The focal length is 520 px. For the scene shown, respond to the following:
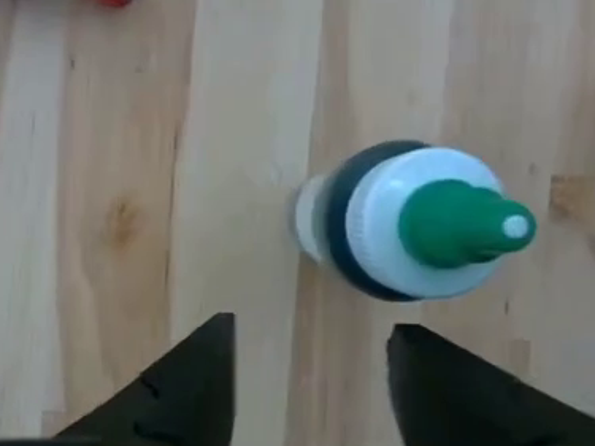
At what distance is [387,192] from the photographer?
0.293 feet

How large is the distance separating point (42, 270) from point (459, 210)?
0.491 feet

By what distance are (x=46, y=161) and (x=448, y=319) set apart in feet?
0.50

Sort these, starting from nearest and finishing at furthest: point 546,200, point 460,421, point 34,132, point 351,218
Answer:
point 460,421 < point 351,218 < point 34,132 < point 546,200

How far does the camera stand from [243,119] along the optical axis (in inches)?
7.09

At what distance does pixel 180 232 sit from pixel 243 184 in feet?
0.09

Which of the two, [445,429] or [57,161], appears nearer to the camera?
[445,429]

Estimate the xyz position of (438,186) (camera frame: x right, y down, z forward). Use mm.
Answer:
(23, -6, 84)

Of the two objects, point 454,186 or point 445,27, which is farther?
point 445,27

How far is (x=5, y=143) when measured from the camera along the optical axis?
0.17 meters

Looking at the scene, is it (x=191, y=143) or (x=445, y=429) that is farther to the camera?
(x=191, y=143)

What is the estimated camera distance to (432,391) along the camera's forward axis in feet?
0.27

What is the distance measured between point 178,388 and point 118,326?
4.64 inches

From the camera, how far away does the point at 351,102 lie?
0.603ft

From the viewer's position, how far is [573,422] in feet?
0.22

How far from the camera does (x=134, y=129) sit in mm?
176

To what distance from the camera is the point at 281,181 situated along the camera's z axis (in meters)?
0.18

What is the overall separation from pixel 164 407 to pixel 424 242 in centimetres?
4.6

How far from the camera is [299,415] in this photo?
0.18 meters

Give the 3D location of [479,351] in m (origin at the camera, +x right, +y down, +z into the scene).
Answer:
(0.067, 0.048, 0.191)

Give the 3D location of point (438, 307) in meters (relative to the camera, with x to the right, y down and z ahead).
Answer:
(0.051, 0.031, 0.189)

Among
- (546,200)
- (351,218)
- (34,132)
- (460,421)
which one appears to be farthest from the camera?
(546,200)
